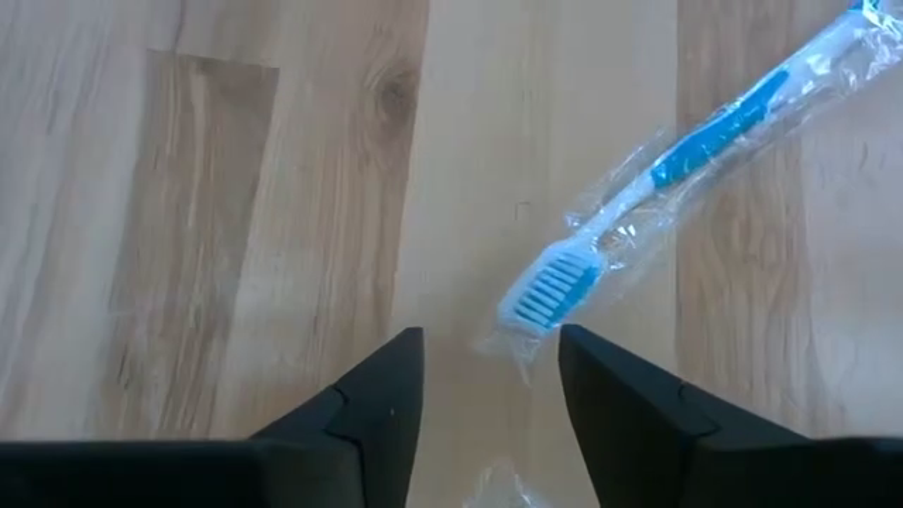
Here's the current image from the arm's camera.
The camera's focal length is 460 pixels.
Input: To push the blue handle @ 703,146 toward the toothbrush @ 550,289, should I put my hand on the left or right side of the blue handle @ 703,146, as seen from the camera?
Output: right
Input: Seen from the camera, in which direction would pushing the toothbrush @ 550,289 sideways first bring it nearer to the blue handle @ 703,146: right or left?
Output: right
